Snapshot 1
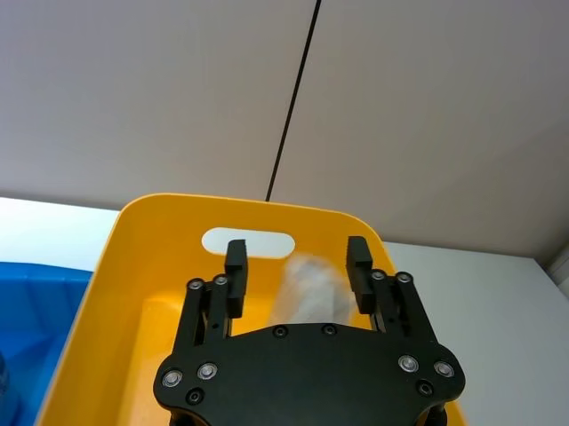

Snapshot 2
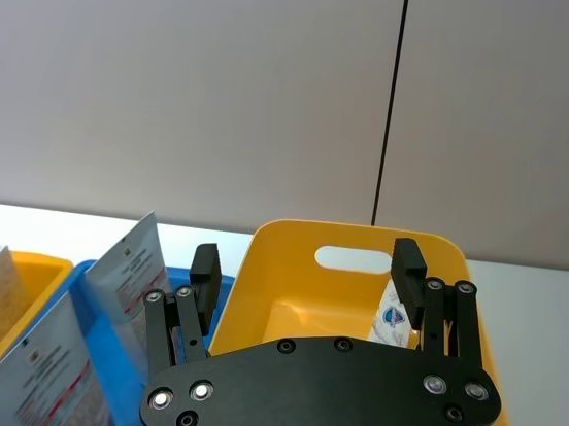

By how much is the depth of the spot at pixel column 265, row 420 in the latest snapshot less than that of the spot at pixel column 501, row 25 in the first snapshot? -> 22.2 cm.
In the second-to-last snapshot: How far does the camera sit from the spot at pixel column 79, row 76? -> 31.7 cm.
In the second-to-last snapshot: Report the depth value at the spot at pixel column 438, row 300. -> 41.1 cm.
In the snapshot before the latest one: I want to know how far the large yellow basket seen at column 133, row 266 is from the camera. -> 25.9 cm.
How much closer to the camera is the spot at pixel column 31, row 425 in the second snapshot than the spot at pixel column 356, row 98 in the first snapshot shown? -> 11.8 cm.
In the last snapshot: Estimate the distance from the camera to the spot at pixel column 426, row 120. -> 44.8 cm.
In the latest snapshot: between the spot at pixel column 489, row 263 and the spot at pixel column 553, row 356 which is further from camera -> The spot at pixel column 489, row 263.
